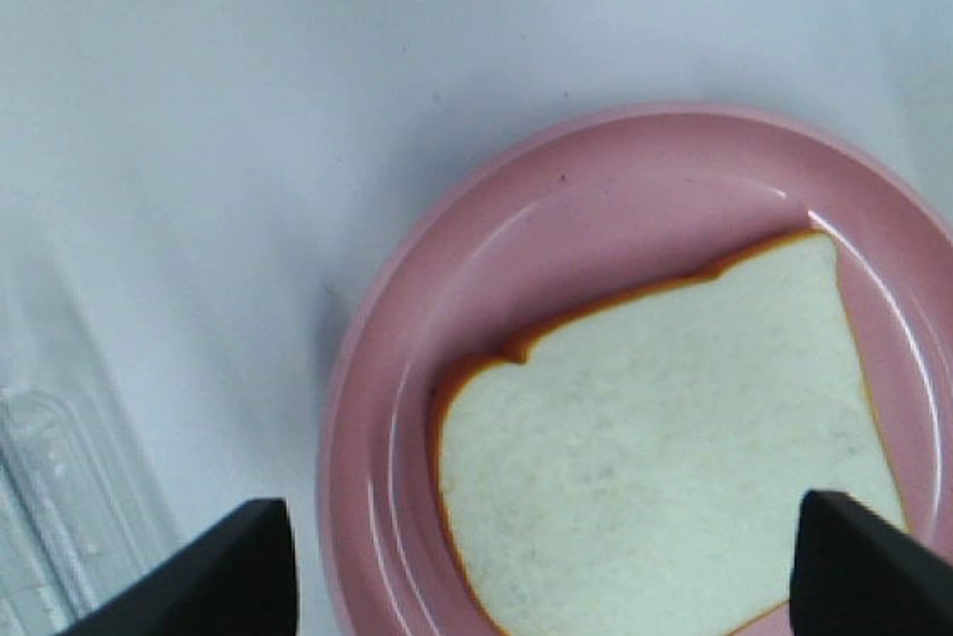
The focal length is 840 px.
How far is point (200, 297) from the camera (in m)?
0.24
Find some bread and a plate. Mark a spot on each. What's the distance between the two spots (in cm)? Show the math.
Bread: pixel (631, 456), depth ≈ 23.4 cm
Plate: pixel (623, 198), depth ≈ 25.4 cm
Difference across the image ≈ 7.5 cm
Depth difference = 25.4 - 23.4 = 2.0 cm
Total distance = sqrt(difference across the image^2 + depth difference^2) = sqrt(7.5^2 + 2.0^2) = 7.8 cm
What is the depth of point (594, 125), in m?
0.23
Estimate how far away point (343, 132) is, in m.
0.25
